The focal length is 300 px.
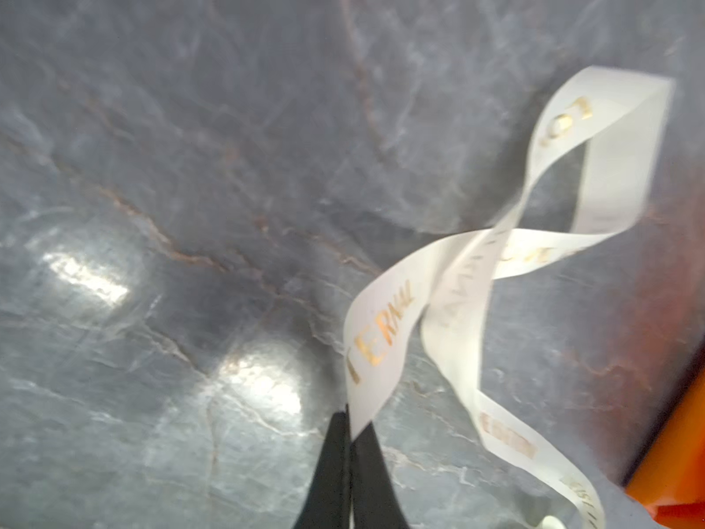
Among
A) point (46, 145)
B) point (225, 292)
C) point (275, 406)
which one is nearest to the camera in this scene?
point (46, 145)

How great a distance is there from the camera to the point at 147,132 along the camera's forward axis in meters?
0.079

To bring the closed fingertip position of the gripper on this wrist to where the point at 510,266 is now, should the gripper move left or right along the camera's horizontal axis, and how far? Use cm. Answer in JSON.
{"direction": "right", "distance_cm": 8.4}

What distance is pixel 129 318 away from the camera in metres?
0.089

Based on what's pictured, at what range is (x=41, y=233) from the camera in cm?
7.5

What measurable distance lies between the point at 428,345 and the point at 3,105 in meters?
0.157

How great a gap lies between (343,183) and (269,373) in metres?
0.073

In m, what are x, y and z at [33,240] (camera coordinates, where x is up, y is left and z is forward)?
(0.006, 0.083, 0.075)

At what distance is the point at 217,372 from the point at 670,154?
0.281m

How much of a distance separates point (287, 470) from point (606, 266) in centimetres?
21.8

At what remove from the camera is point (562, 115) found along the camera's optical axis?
0.445 feet

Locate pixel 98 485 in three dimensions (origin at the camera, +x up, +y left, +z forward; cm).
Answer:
(-7.0, 8.6, 9.9)

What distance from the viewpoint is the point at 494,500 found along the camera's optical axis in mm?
216

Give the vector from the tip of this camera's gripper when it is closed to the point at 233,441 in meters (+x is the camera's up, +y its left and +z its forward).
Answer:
(-0.015, 0.043, 0.021)

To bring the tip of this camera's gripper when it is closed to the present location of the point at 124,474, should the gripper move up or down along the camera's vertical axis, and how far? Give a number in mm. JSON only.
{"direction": "down", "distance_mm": 18}

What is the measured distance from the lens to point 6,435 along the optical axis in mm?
84

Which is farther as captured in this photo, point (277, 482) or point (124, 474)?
point (277, 482)

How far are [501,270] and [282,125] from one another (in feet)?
0.397

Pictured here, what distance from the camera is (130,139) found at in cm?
7.8

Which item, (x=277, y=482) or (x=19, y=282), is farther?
(x=277, y=482)

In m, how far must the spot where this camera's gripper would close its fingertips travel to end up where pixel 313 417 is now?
0.039

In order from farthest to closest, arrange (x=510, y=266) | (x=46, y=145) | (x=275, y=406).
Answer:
(x=510, y=266) → (x=275, y=406) → (x=46, y=145)

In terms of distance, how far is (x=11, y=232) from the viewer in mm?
73

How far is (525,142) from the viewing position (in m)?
0.138

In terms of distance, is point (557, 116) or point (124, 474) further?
point (557, 116)

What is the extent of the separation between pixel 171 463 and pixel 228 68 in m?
0.126

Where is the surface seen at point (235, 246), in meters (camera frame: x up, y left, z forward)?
(0.006, 0.038, 0.097)
